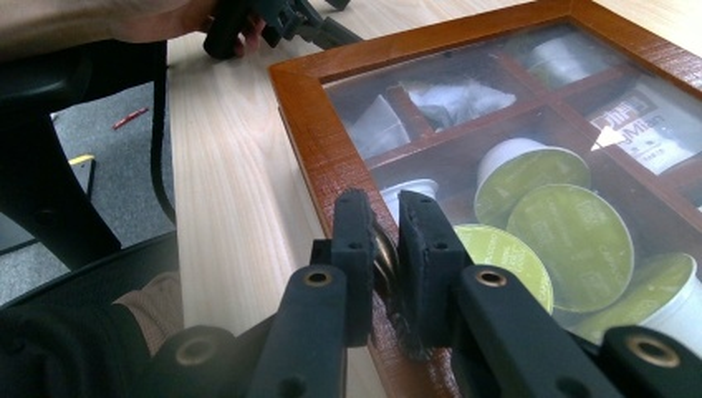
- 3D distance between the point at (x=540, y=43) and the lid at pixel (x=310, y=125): 148 mm
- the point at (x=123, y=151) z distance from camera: 1368 mm
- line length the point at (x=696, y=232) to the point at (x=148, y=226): 1264 mm
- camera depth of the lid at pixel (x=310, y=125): 180 mm
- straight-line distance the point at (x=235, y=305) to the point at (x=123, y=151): 1439 mm
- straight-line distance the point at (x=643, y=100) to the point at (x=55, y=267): 1421 mm
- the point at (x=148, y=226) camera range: 1134 mm
